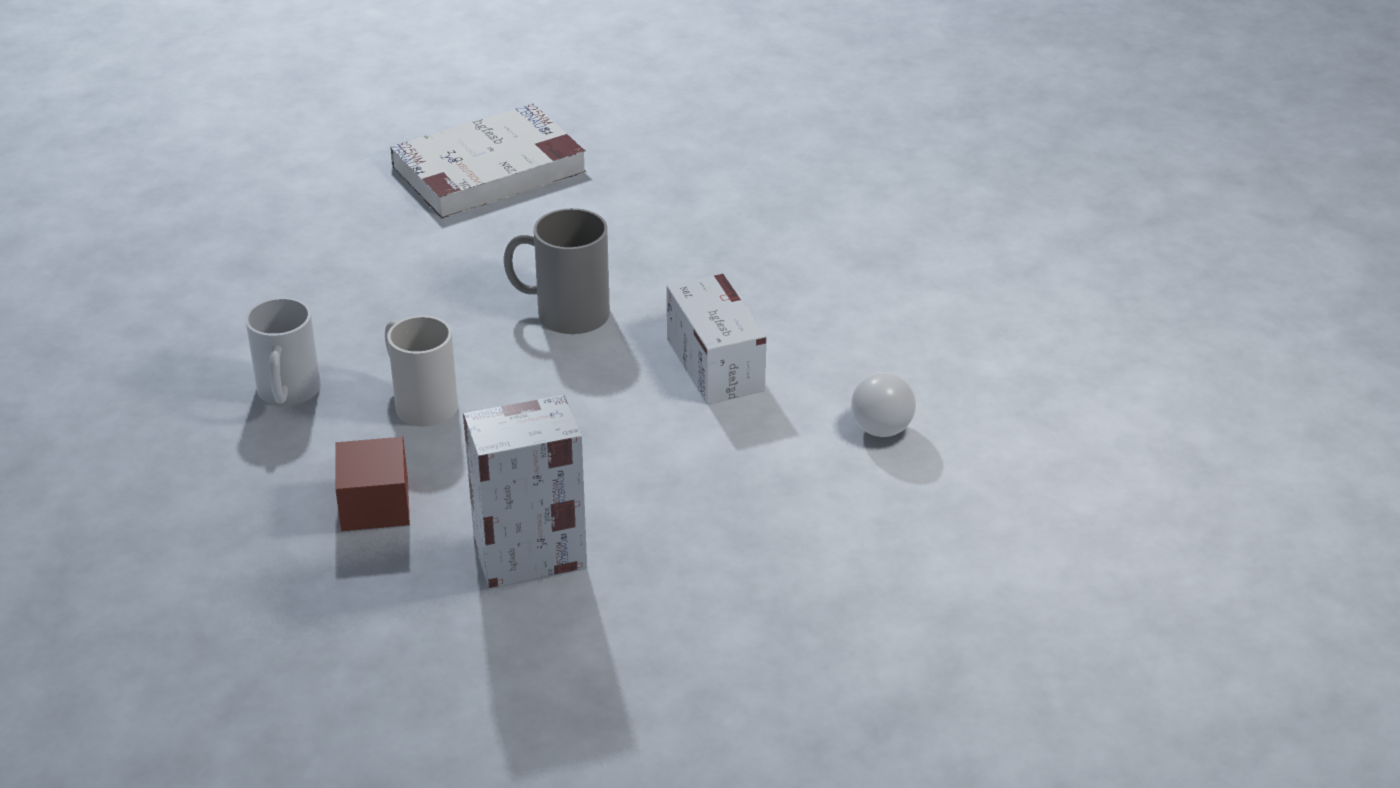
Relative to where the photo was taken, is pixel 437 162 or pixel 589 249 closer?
pixel 589 249

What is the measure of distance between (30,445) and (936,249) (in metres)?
1.027

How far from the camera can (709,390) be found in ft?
6.950

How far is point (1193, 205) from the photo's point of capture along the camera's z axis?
2.437 m

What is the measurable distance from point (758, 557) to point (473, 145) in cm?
78.3

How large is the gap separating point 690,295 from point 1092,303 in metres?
0.466

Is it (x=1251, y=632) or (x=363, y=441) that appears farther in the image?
(x=363, y=441)

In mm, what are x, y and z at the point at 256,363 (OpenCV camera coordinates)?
(-461, -32, 2102)

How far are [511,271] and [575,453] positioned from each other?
44.4 cm

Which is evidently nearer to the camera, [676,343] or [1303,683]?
[1303,683]

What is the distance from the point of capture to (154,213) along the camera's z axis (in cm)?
241.3

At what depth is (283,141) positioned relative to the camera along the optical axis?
2545mm

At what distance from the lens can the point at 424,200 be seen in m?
2.436

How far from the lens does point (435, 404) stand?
2085 mm

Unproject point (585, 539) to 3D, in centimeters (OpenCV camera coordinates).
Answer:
(-10.8, 13.7, 190.7)

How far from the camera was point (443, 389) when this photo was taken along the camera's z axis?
208.0cm

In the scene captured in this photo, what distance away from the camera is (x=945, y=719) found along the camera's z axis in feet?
5.840
